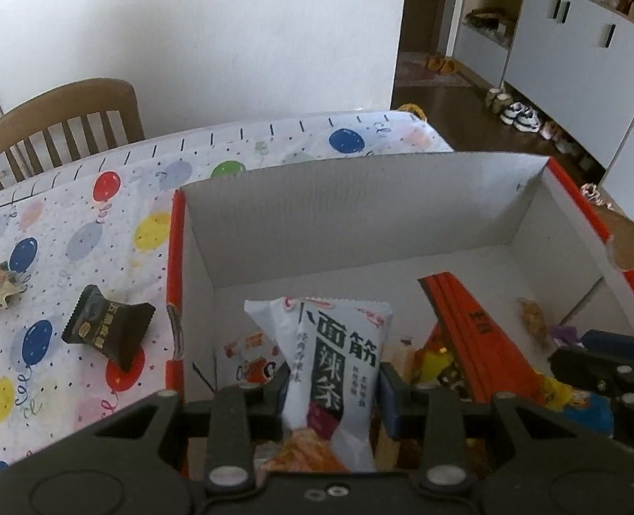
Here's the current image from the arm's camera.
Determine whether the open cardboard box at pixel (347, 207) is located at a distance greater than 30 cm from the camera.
No
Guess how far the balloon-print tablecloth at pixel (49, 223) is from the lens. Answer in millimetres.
Roughly 355 mm
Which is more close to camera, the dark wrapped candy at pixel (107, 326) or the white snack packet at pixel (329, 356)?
The white snack packet
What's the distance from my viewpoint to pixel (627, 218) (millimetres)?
Roughly 325 mm
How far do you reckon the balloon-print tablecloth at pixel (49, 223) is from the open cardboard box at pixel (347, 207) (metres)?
Roughly 0.354 m
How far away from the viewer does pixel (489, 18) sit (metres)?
Roughly 2.016 m
